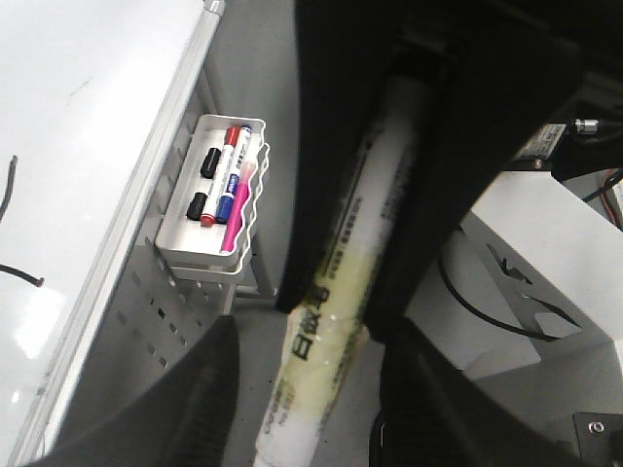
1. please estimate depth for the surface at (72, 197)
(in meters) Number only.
0.327
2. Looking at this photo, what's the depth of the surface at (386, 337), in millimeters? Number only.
109
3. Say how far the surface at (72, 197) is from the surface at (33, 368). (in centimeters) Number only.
11.2
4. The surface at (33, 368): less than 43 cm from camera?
yes
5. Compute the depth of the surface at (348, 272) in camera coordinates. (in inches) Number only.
4.3
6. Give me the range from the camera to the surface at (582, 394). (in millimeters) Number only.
496
